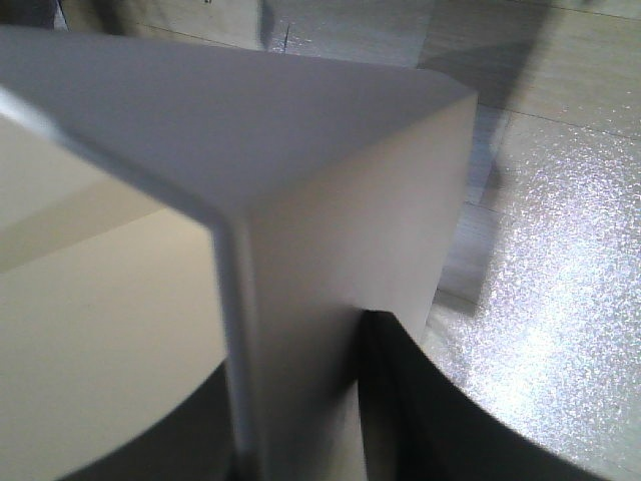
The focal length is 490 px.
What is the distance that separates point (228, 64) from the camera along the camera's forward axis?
0.12m

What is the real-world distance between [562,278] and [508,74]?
9.62 inches

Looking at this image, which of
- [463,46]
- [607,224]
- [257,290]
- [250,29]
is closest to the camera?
[257,290]

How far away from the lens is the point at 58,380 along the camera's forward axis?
0.847ft

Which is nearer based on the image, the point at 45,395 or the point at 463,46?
the point at 45,395

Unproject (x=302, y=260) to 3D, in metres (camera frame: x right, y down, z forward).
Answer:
(-0.003, 0.005, 0.071)

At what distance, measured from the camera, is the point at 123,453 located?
67 mm

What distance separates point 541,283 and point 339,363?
0.55m

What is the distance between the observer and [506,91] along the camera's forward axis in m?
0.59

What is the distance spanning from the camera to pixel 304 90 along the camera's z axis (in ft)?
0.38

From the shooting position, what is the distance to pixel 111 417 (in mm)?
244

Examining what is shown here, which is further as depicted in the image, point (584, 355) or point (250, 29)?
point (250, 29)

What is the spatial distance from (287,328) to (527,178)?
646 millimetres

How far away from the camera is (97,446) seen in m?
0.23

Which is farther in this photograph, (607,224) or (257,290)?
(607,224)

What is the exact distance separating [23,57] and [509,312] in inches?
25.30

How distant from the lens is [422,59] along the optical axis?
71.1cm

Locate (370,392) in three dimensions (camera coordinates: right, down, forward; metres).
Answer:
(0.010, 0.033, 0.098)

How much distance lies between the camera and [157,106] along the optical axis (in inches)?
3.25

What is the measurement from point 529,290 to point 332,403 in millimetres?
554

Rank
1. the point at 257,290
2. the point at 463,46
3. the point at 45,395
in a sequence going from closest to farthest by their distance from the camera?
the point at 257,290
the point at 45,395
the point at 463,46

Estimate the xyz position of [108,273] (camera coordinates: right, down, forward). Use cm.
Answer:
(-15.6, 3.5, 36.5)

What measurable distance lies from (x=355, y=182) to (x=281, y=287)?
24 mm
